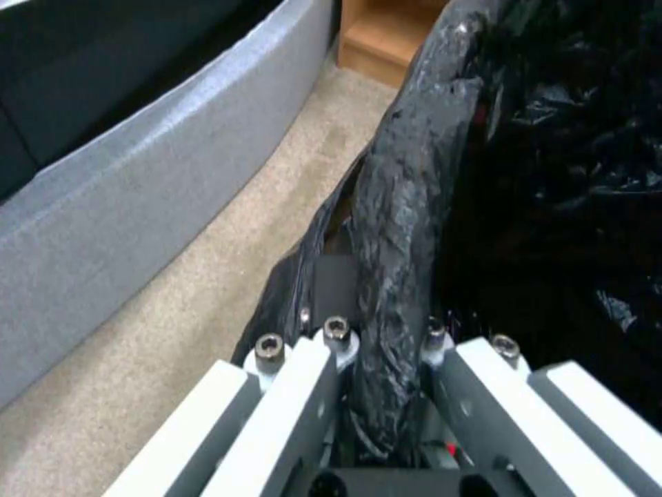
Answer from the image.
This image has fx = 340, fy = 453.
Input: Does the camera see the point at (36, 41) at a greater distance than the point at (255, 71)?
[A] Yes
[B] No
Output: B
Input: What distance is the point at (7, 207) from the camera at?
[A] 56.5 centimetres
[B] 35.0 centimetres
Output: B
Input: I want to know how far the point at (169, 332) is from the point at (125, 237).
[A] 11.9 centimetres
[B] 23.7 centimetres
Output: A
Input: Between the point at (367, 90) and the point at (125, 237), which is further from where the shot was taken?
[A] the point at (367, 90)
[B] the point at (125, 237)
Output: A
